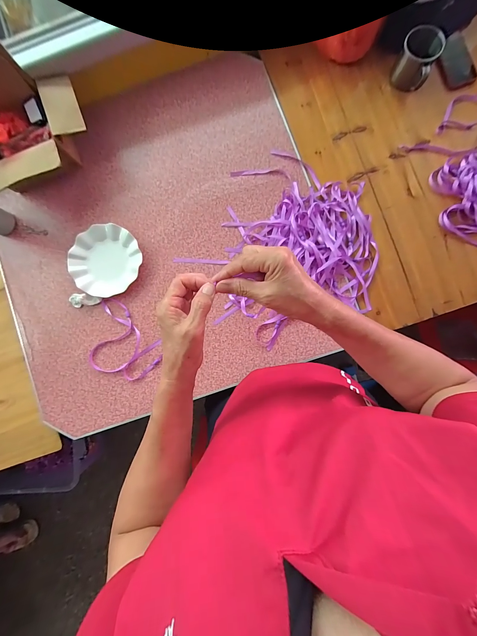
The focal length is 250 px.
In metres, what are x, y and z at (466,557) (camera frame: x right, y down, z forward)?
(0.118, 0.124, 0.130)

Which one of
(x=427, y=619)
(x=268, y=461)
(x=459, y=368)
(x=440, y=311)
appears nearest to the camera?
(x=427, y=619)

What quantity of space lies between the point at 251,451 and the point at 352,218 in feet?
1.956

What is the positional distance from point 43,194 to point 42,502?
1.683m

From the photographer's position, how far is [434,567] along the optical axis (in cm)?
13.2

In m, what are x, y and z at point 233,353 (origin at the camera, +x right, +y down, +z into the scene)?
(-0.012, 0.090, 0.630)

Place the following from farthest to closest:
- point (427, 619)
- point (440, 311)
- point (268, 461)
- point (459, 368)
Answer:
point (440, 311) → point (459, 368) → point (268, 461) → point (427, 619)

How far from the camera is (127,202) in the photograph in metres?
0.667

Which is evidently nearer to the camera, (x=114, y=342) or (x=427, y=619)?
(x=427, y=619)

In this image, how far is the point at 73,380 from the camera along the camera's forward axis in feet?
2.143

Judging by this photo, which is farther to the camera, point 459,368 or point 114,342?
point 114,342

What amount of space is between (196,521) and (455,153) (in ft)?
3.030

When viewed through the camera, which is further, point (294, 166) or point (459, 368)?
point (294, 166)

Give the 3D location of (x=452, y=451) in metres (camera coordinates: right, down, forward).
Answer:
(0.143, 0.089, 0.168)

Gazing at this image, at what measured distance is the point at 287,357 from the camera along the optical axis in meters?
0.620

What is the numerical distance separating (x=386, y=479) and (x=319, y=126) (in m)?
0.787

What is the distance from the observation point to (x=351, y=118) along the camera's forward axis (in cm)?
65.6

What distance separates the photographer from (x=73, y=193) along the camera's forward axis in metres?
0.665

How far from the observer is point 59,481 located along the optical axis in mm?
1196

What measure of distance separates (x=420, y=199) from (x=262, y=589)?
2.607ft

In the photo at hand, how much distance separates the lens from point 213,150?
0.662m

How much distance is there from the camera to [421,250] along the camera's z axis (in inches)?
24.49

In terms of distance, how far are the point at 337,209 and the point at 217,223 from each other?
301 mm
